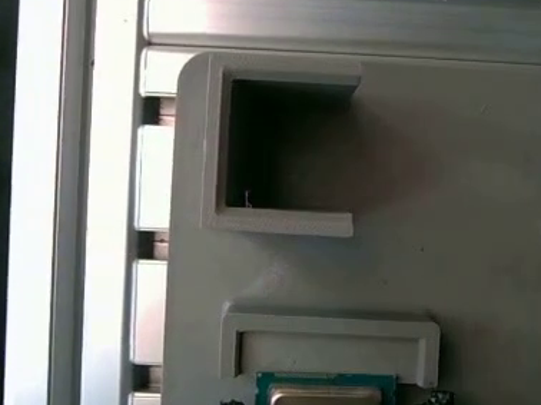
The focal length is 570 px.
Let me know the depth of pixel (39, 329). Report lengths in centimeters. Around 17.3 centimeters.
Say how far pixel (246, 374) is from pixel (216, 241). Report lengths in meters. Around 0.038 meters, point to point.
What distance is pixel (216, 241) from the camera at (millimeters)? 163 millimeters from the camera.
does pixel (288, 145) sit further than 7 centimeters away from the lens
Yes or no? yes
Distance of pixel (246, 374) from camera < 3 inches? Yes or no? no
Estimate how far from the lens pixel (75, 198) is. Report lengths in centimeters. I'd say 17.3 centimeters.
